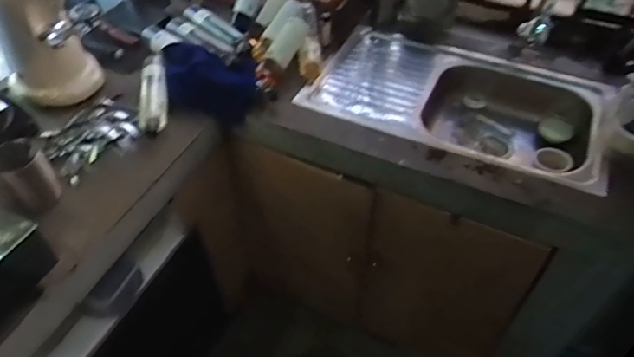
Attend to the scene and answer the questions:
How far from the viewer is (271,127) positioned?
49.24 inches

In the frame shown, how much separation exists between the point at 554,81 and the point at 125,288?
129.0cm

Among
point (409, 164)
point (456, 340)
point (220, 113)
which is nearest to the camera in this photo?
point (409, 164)

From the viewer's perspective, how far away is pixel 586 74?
1392mm

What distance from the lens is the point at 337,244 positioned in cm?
143.8

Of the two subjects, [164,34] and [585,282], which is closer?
[585,282]

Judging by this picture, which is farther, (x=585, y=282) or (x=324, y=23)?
(x=324, y=23)

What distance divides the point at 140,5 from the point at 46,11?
1.619ft

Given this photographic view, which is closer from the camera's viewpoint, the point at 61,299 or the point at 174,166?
the point at 61,299

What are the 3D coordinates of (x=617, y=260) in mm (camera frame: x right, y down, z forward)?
(653, 177, 1063)

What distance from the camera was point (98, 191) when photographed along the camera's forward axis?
1.06 m

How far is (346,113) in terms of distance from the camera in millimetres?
1259

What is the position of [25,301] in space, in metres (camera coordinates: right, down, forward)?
(-0.553, 0.234, 0.929)

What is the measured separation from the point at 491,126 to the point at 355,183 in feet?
1.48

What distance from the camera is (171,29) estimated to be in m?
1.47

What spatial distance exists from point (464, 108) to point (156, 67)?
862 millimetres

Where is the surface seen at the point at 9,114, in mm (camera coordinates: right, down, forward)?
(-720, -149, 1148)

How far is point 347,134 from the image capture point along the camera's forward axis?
3.910 feet

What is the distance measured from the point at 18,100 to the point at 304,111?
2.332ft

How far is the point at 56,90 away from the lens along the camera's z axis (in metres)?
1.26

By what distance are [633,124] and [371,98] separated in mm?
628

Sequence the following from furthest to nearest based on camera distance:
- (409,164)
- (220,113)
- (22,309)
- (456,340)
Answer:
(456,340)
(220,113)
(409,164)
(22,309)

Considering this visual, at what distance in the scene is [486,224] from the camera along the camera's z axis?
1.13 metres
